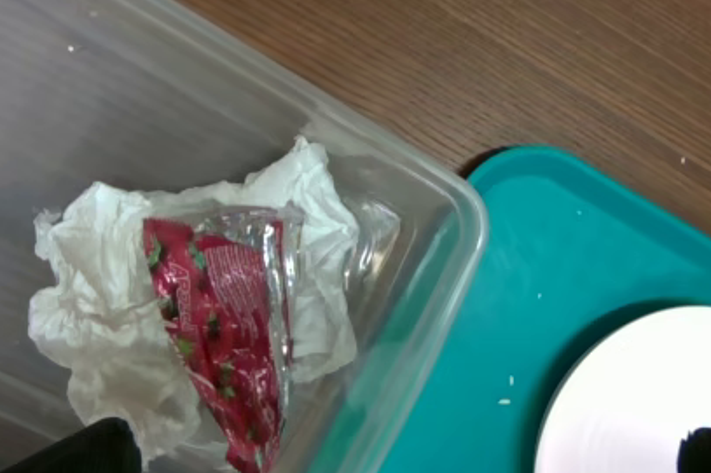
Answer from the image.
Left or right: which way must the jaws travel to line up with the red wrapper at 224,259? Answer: left
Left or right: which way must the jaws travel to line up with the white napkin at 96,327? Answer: left
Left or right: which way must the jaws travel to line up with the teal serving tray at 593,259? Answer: right
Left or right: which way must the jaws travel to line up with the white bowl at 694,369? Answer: right
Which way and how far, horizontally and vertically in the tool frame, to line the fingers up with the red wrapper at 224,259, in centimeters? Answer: 7.7 cm left, 3.5 cm down
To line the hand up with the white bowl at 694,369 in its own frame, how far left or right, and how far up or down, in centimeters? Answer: 17.0 cm right, 14.1 cm down
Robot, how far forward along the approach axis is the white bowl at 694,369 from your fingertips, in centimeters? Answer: 20.2 cm
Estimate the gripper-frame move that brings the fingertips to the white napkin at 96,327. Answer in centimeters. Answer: 13.7 cm left, 6.7 cm down, 13.5 cm forward
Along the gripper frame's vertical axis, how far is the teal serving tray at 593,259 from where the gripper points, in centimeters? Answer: 7.7 cm down
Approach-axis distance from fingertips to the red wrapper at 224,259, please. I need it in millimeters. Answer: 140 mm
